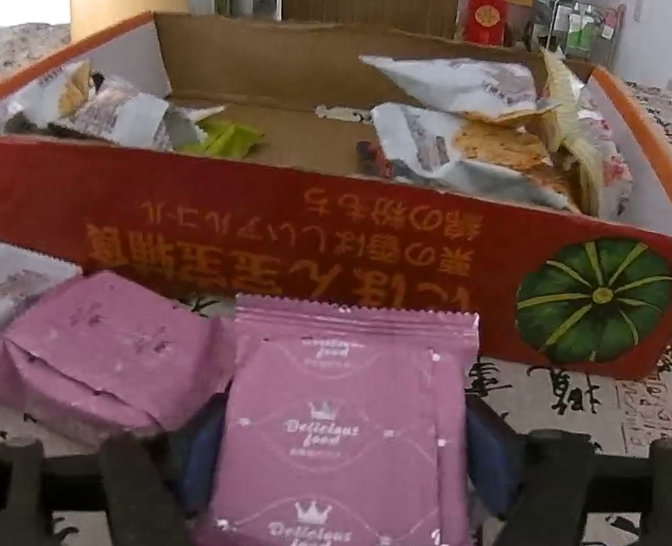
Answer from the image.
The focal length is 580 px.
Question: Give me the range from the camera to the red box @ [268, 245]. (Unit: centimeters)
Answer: 20 centimeters

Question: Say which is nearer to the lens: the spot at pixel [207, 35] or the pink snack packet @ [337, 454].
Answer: the pink snack packet @ [337, 454]

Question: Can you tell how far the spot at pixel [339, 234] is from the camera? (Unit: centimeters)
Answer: 19 centimeters

